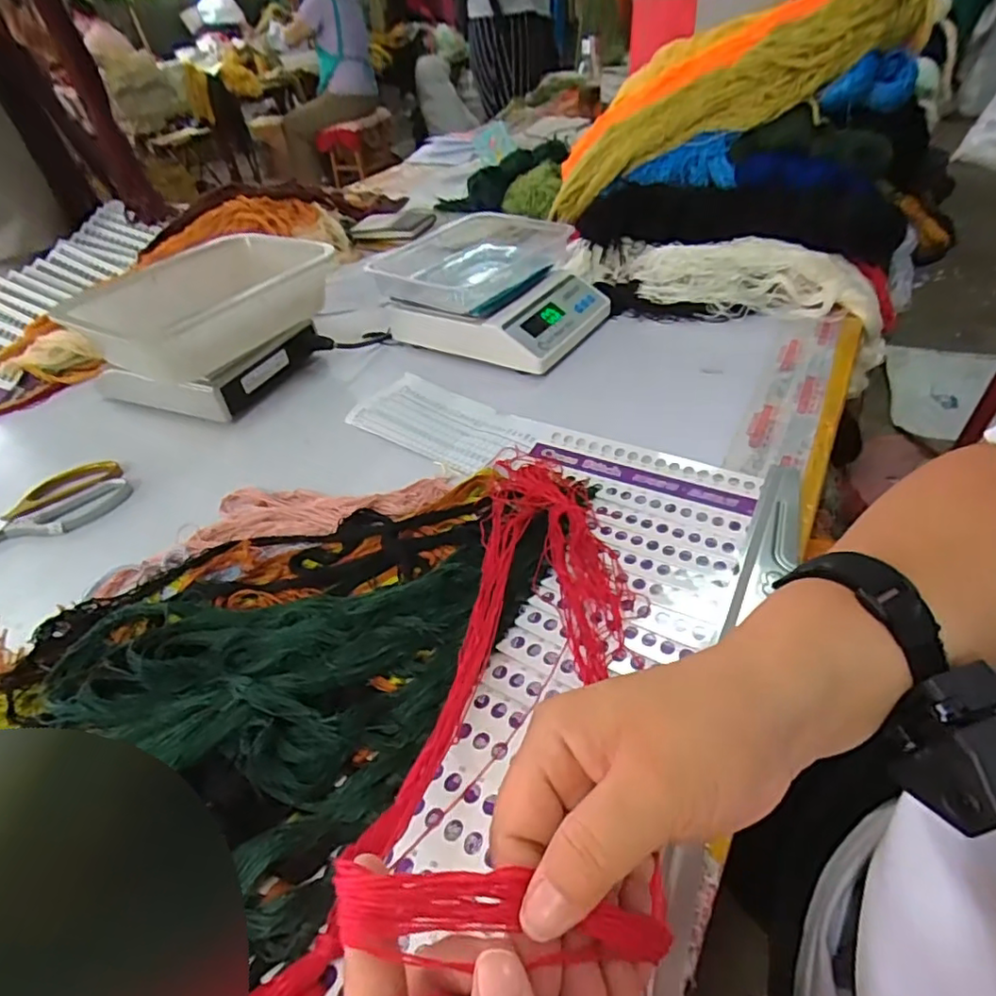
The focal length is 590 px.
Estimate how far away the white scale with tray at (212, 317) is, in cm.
72.8
